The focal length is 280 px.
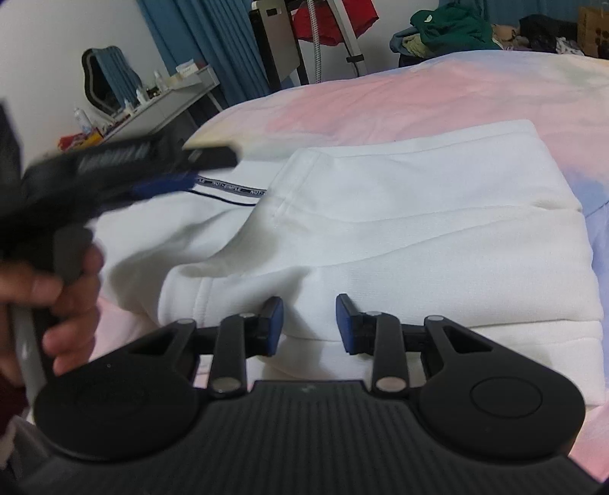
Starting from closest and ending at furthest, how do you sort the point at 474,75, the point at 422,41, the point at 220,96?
the point at 474,75 < the point at 422,41 < the point at 220,96

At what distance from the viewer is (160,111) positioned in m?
1.270

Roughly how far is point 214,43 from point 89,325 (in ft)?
6.523

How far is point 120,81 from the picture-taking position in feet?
4.235

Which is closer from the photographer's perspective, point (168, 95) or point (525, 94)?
point (525, 94)

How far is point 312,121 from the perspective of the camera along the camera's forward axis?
46.7cm

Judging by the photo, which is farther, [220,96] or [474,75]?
[220,96]

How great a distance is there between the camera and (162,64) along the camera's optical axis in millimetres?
1609

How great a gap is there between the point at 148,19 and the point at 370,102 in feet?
6.918

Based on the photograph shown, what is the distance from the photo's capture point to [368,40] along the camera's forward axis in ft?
4.393

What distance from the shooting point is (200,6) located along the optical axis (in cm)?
130.6

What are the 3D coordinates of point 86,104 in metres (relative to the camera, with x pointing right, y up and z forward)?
(-1.282, 0.766, 1.112)

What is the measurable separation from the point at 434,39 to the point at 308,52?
2.572 feet

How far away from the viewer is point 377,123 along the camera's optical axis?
39.6 cm

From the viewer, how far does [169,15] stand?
1.353 m

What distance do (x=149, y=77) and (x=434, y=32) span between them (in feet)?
5.880

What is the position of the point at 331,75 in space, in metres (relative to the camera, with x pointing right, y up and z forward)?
(0.128, 0.995, 1.528)

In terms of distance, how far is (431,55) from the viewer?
1012 millimetres

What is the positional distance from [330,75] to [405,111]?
4.552 ft

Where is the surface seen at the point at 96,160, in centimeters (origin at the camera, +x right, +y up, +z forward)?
(-11.4, 4.2, 11.6)

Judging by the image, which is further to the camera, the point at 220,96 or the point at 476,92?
the point at 220,96

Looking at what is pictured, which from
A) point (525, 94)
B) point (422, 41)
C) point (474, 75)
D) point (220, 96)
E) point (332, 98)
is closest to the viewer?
point (525, 94)

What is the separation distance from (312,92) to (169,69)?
1.819m
